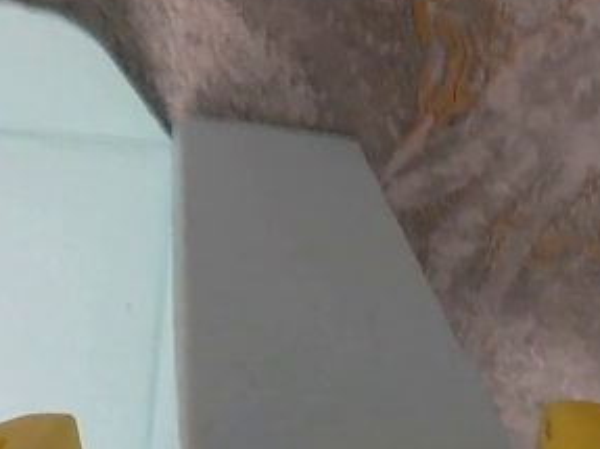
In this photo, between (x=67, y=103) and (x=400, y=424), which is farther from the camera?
(x=67, y=103)

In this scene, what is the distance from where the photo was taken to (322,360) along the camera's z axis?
0.112 metres

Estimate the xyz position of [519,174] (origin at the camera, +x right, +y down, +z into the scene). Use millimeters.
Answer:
(51, -12, 190)

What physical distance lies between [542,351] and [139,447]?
110 mm

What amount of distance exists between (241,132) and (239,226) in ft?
0.136

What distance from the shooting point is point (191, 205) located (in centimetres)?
14.5

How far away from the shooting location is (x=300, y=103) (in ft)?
0.589

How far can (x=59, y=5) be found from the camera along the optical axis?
6.55 inches

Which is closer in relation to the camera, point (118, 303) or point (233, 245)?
point (233, 245)

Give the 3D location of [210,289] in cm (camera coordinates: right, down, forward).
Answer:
(-1.3, 0.9, 12.3)

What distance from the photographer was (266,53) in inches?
6.82

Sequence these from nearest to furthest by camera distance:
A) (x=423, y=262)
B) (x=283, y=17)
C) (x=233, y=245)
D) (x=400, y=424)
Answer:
(x=400, y=424), (x=233, y=245), (x=283, y=17), (x=423, y=262)

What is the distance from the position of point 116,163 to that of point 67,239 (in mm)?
24

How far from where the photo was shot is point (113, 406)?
220mm

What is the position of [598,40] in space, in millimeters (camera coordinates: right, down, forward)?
(65, -40, 174)

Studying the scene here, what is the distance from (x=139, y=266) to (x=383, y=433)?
4.33 inches

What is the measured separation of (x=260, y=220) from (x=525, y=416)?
0.121 m

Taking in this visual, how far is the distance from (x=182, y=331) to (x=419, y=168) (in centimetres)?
9.0

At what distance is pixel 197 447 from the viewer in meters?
0.096

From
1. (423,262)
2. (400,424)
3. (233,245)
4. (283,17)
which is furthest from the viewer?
(423,262)

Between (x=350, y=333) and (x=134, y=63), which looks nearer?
(x=350, y=333)

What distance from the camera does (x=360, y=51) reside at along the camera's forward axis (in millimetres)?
174

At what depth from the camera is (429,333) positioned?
4.78 inches
